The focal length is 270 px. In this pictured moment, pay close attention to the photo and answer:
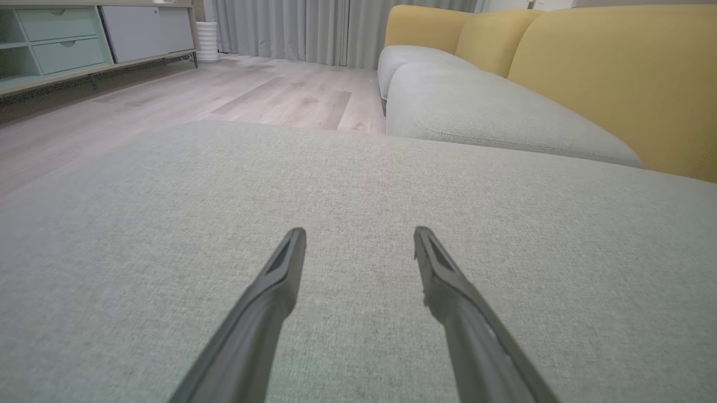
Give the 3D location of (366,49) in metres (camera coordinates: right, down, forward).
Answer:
(0.091, -1.947, 3.213)

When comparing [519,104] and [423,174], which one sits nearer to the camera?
[423,174]

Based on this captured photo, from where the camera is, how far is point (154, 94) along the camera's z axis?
1709 mm

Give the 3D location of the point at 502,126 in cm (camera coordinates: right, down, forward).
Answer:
(32.1, -19.6, 60.7)

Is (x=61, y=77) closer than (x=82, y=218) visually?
No

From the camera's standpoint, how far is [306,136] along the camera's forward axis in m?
0.383

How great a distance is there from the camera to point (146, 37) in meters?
1.822

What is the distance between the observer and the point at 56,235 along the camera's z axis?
0.638 feet

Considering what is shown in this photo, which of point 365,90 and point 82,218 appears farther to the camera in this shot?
point 365,90

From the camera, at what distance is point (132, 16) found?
167.2 centimetres

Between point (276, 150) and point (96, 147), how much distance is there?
122.4cm

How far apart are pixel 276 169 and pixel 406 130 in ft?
1.575

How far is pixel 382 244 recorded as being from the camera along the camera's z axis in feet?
0.672

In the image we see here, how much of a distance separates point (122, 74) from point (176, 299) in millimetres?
2844

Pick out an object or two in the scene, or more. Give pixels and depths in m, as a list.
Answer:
- low cabinet (68,44): 1.344 m

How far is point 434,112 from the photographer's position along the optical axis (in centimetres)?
65.9

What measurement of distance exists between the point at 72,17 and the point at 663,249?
7.742ft

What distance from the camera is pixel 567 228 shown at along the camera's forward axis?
0.236 metres
